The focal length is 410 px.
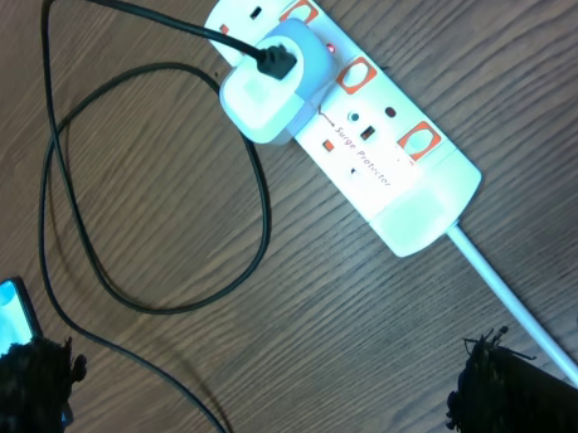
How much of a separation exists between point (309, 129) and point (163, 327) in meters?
0.210

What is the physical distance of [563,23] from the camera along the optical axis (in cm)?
22.5

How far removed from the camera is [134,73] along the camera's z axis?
32.7cm

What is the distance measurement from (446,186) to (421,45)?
9.1 centimetres

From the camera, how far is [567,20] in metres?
0.224

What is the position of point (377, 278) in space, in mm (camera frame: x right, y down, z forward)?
(58, 41, 273)

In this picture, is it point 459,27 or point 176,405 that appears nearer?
point 459,27

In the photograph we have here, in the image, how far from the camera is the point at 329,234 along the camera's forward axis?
28.2 centimetres

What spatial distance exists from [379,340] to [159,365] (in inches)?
7.56

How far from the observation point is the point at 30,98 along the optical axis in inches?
14.85

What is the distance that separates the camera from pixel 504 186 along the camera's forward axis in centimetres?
24.1

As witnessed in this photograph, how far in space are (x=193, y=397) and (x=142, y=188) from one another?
0.569 feet

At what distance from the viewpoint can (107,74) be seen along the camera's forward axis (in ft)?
1.119

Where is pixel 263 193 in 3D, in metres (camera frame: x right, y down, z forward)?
(-0.018, -0.017, 0.293)

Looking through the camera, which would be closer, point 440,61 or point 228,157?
point 440,61

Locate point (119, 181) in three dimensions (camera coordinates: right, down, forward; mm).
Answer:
(-148, -30, 347)

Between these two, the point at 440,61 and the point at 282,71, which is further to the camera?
the point at 440,61

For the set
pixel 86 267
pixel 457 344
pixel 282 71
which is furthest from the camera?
pixel 86 267

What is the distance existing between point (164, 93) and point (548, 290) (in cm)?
29.6

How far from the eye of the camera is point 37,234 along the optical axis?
0.389 m

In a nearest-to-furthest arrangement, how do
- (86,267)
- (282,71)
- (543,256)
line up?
1. (282,71)
2. (543,256)
3. (86,267)

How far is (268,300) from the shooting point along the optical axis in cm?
30.3

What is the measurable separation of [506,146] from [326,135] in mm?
103
